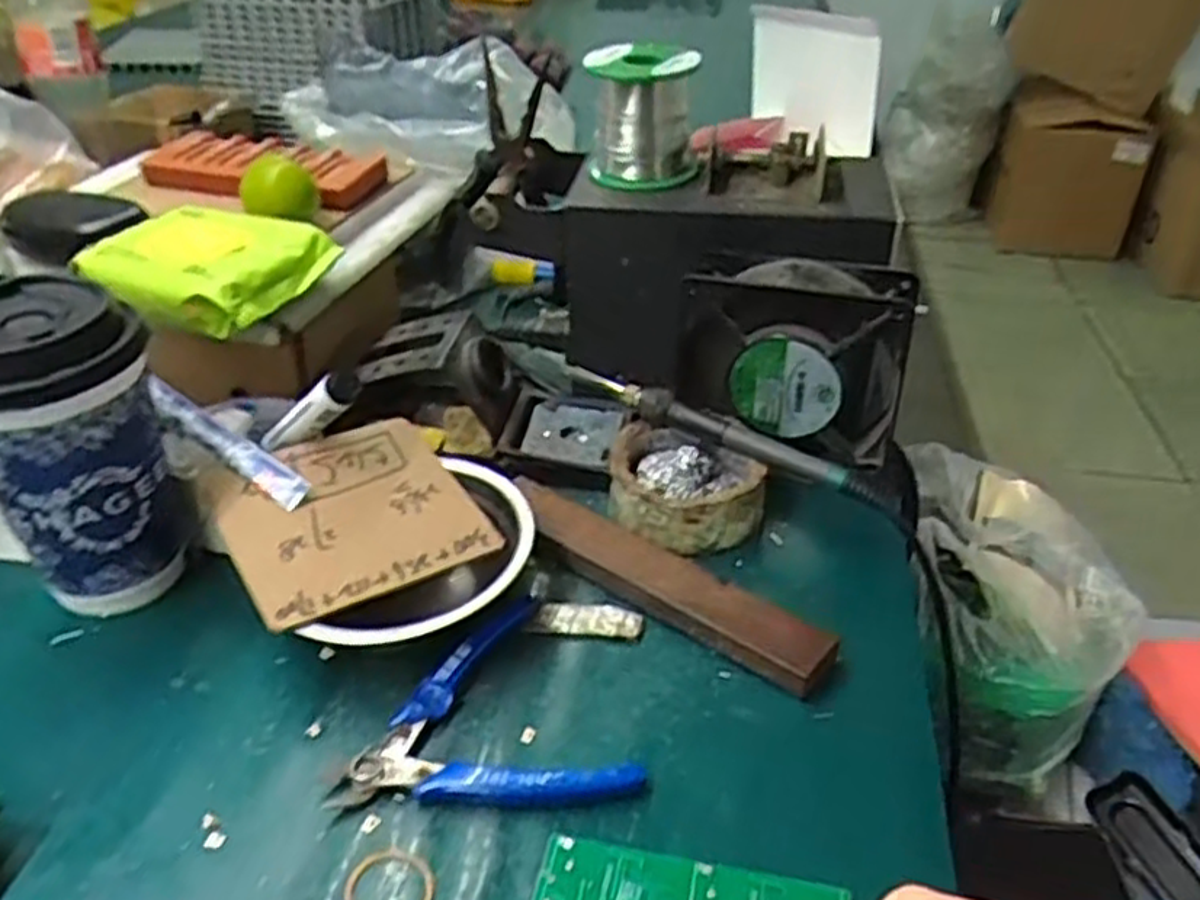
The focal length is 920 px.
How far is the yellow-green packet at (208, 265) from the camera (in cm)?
50.2
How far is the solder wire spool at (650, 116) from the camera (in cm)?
53.8
